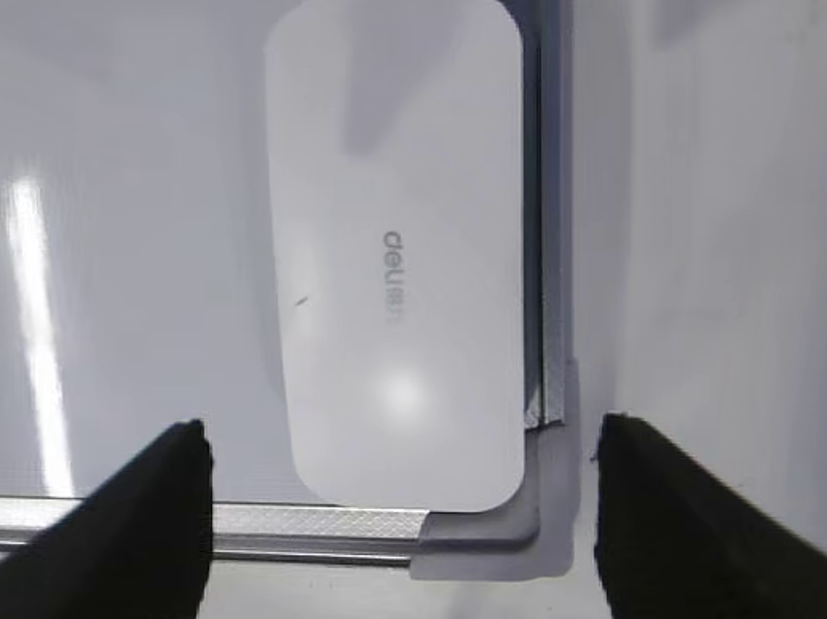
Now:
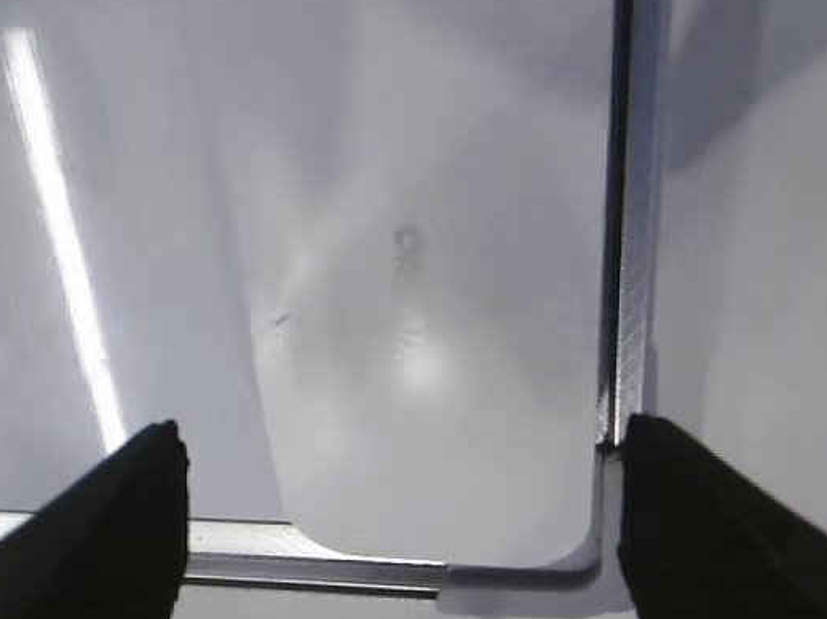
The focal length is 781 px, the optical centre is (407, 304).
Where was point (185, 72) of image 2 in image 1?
[238, 147]
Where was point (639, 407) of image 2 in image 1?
[562, 402]
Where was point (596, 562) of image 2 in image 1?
[536, 530]
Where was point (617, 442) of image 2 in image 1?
[547, 423]
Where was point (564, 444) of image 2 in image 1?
[503, 401]
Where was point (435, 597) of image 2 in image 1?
[408, 566]
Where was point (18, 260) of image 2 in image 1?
[94, 287]
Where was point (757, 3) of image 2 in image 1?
[630, 110]
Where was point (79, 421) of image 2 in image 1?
[124, 421]
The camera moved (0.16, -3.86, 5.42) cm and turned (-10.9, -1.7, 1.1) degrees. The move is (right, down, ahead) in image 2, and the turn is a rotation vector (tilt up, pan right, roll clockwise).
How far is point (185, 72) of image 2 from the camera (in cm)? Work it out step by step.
Same point in image 1: (238, 147)
Lens distortion: small
Corrected for the turn = (238, 147) rotated by (10.9, 1.7, -1.1) degrees = (248, -11)
Disparity in y = -11 - 72 = -83 px
Pixels from centre = -11 - 304 = -315 px
Depth = (focal length * move down - pixels from centre * move ahead) / disparity = (781 * (-3.86) - (-315) * 5.42) / (-83) = (-3014.66 - (-1707.3)) / (-83) = -1307.36 / (-83) = 15.8 cm
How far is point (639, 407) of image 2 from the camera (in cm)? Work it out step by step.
Same point in image 1: (562, 402)
Lens distortion: small
Corrected for the turn = (562, 402) rotated by (10.9, 1.7, -1.1) degrees = (586, 250)
Disparity in y = 250 - 407 = -157 px
Pixels from centre = 250 - 304 = -54 px
Depth = (focal length * move down - pixels from centre * move ahead) / disparity = (781 * (-3.86) - (-54) * 5.42) / (-157) = (-3014.66 - (-292.68)) / (-157) = -2721.98 / (-157) = 17.3 cm
